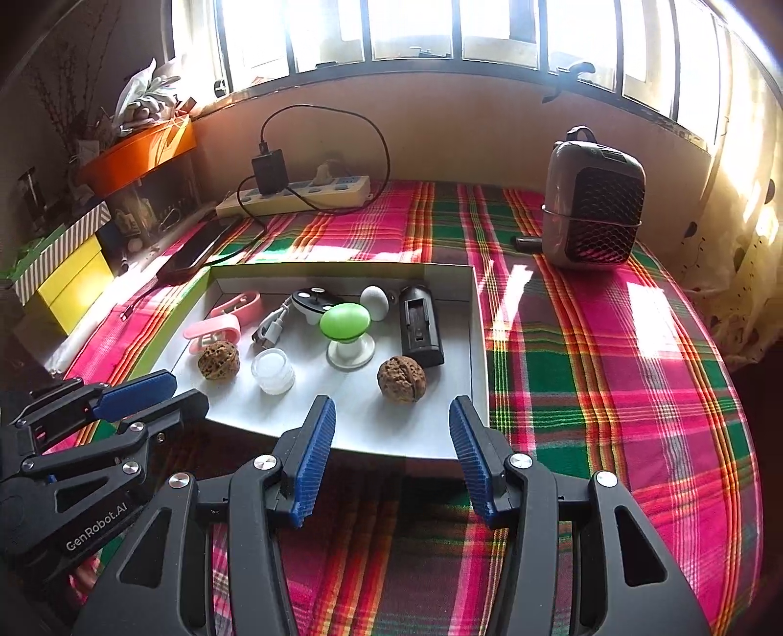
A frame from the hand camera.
Should the photographer's focus distance for the white ball at (373, 299) be set nearer or farther compared with that for the power strip at (346, 191)?
Nearer.
If the image is revealed gradually from the bottom up, which of the power strip at (346, 191) or the walnut at (401, 376) appears last?
The power strip.
After turning the picture upside down, would the walnut at (401, 376) end up nearer the bottom edge than the power strip at (346, 191)?
No.
